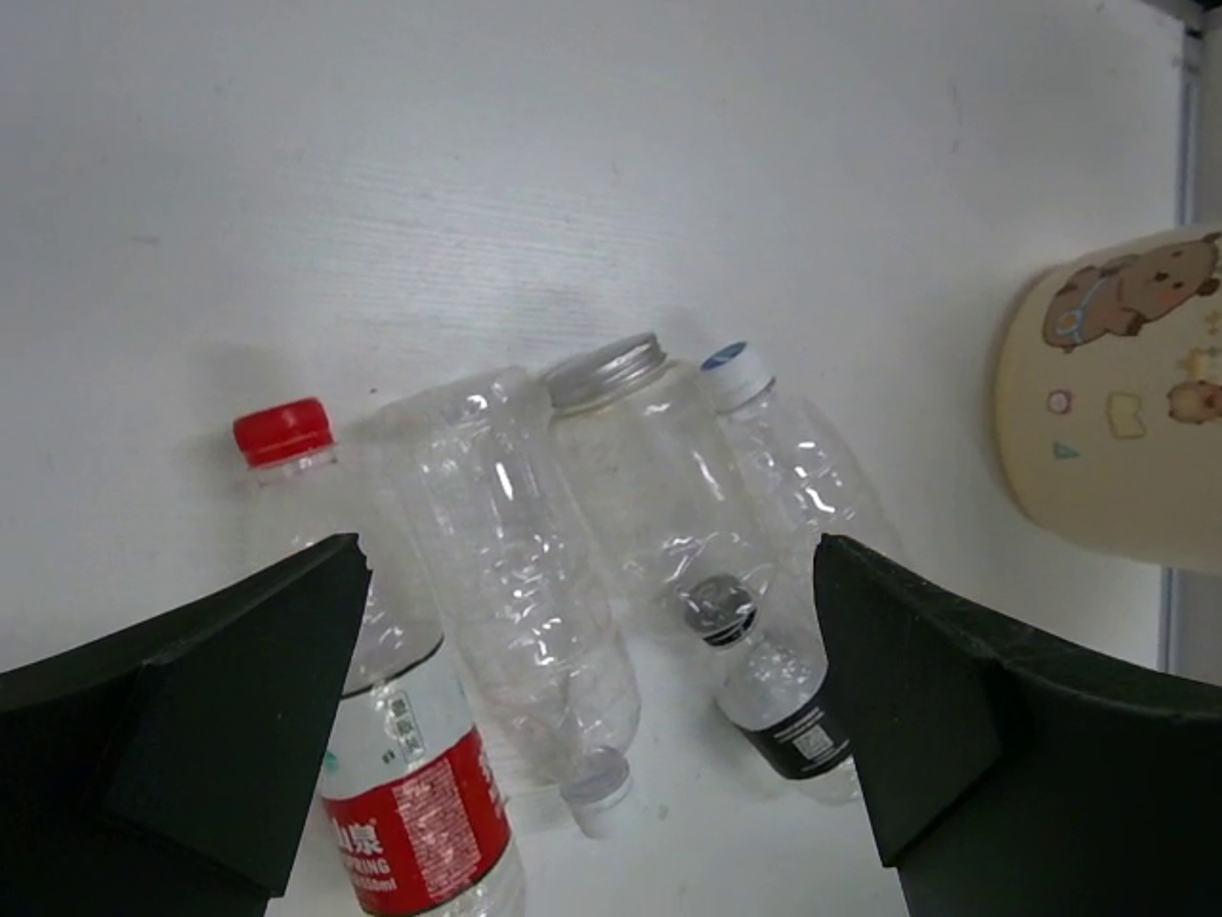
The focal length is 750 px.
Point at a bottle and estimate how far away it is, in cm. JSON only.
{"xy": [464, 453], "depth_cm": 33.4}
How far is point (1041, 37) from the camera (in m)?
0.510
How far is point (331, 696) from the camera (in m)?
0.133
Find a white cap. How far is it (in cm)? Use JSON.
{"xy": [736, 373], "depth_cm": 34.8}
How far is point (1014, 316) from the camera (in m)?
0.503
